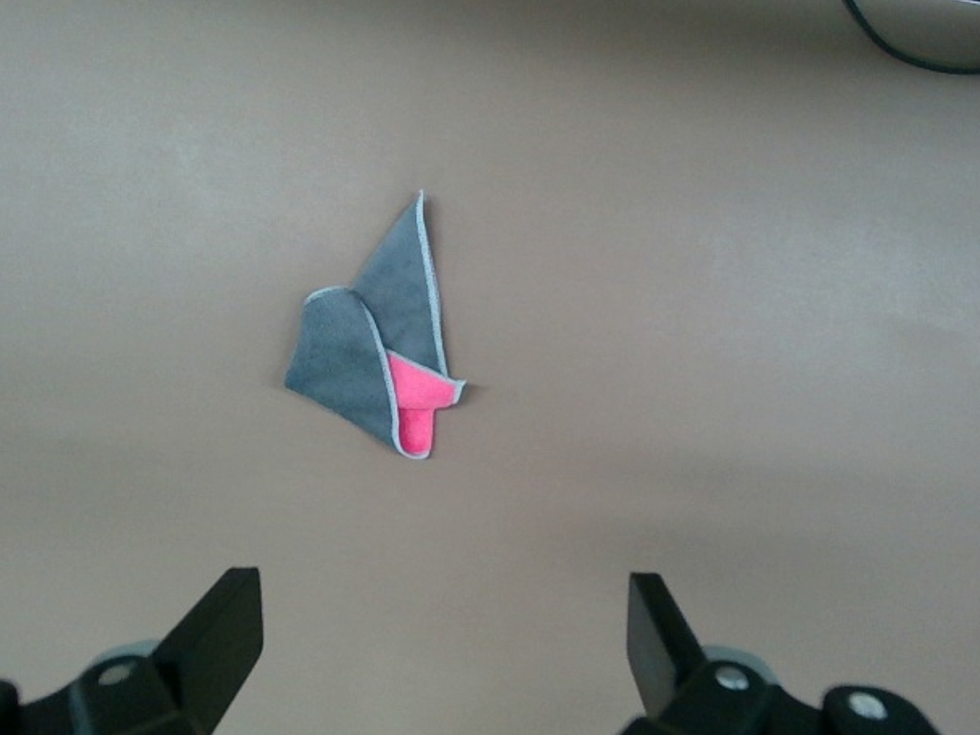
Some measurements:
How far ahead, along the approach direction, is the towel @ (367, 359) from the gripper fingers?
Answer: approx. 400 mm
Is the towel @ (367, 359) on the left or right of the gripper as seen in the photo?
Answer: left
